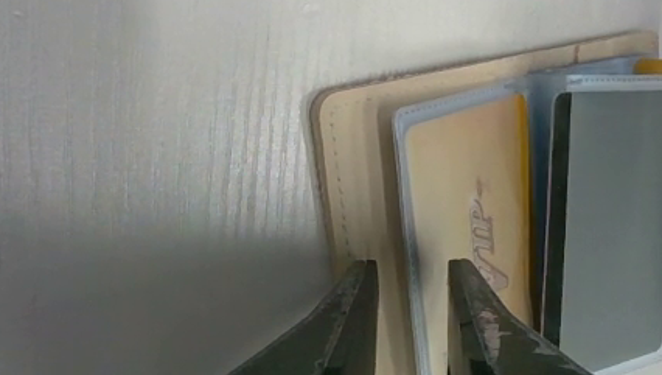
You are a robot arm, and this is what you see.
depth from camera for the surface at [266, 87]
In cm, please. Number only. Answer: 13.3
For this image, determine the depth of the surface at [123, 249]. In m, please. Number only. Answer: 0.118
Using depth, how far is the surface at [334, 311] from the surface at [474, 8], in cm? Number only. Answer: 9.9
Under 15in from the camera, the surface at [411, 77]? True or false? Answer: True.
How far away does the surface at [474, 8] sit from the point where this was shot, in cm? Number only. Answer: 17.2
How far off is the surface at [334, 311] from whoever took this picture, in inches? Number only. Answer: 4.3
